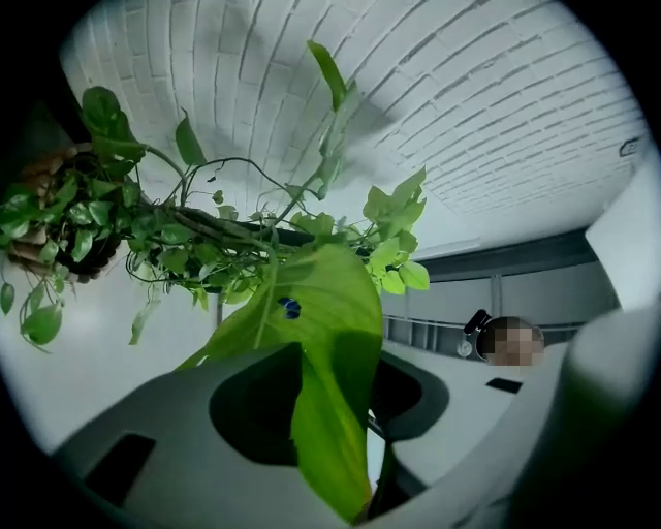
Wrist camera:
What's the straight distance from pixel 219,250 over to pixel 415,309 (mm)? 2537
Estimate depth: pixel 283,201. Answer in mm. 841
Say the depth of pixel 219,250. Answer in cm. 38.6
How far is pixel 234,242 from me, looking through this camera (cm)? 38.1
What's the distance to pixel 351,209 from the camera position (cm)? 90.8
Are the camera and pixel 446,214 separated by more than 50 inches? no
